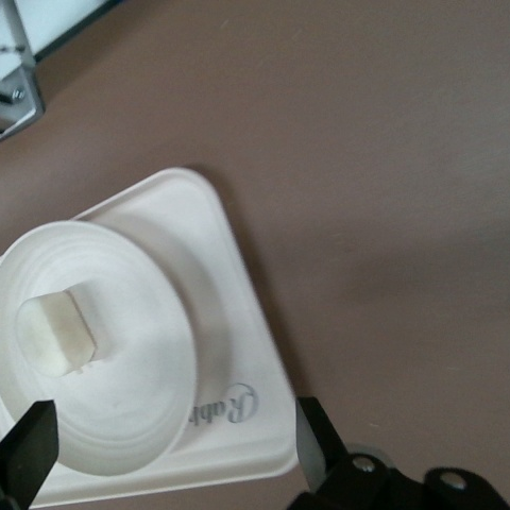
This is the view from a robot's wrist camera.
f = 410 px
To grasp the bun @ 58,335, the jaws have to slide left.
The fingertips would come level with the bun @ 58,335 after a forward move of 0.134 m.
